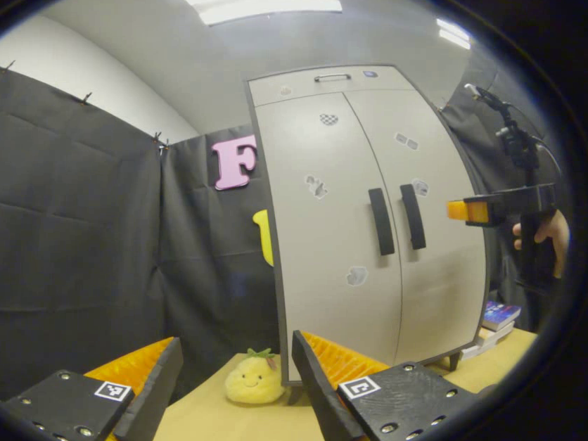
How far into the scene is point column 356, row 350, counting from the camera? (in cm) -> 42.9cm.
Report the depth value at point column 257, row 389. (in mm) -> 474mm.
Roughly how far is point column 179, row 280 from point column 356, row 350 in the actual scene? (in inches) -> 36.5in.
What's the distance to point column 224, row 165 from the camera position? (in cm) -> 116.0cm.
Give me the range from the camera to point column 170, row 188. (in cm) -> 108.2cm.
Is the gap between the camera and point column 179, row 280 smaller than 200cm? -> Yep.
